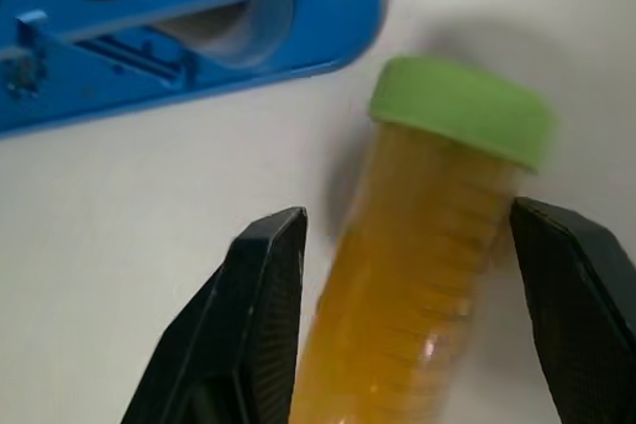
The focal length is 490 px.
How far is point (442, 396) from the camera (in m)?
0.095
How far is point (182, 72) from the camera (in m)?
0.125
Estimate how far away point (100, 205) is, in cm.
13.4
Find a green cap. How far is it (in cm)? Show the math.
Pixel: (462, 103)
Edge pixels: (380, 80), (552, 133)
Size in the image = √((552 - 380)² + (133 - 80)²) = 180 px
Actual size ≈ 3.3 cm
Distance from the camera = focal length × actual size / size in the image = 490 × 3.3 / 180 = 9.0 cm
